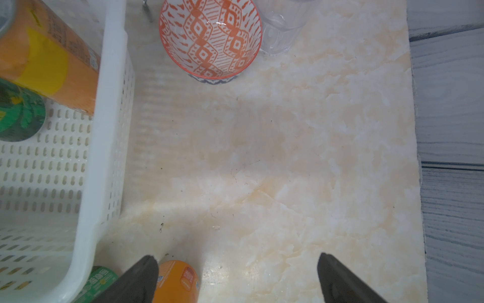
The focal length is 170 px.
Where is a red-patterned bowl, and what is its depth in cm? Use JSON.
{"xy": [210, 32], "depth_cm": 23.3}
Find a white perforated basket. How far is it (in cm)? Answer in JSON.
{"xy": [63, 169], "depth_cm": 21.1}
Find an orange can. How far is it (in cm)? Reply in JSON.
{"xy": [179, 283], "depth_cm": 17.7}
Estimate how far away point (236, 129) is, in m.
0.241
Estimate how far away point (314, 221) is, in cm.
24.1
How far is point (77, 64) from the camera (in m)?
0.151
